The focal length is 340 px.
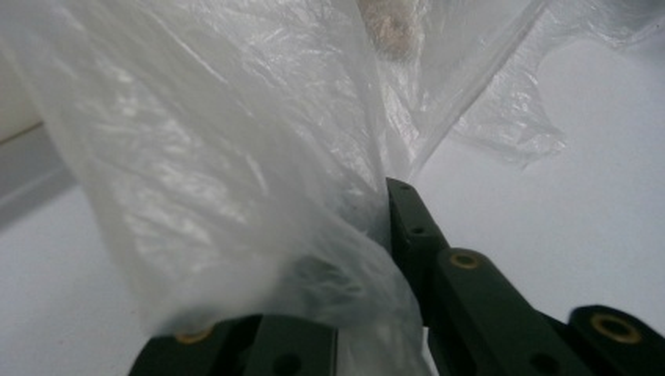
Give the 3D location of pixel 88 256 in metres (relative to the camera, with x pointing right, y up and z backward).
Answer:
(-0.075, -0.021, -0.104)

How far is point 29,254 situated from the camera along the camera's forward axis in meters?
0.102

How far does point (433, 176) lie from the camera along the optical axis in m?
0.132

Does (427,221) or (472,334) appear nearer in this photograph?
(472,334)

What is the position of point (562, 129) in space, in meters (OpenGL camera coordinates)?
(0.110, 0.028, -0.161)

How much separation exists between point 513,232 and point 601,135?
8.0 centimetres

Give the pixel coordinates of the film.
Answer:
[236,157]

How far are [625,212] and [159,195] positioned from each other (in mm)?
177

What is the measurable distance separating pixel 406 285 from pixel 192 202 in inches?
2.30

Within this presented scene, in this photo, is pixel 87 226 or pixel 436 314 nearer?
pixel 436 314

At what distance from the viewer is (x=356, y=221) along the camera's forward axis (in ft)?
0.315

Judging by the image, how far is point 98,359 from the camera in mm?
93

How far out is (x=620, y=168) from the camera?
15.4 centimetres

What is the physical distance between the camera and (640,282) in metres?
0.127

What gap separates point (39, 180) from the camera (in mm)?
113

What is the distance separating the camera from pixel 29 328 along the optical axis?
0.094 meters

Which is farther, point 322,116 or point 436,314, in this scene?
point 322,116

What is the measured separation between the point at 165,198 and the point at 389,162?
0.261 ft
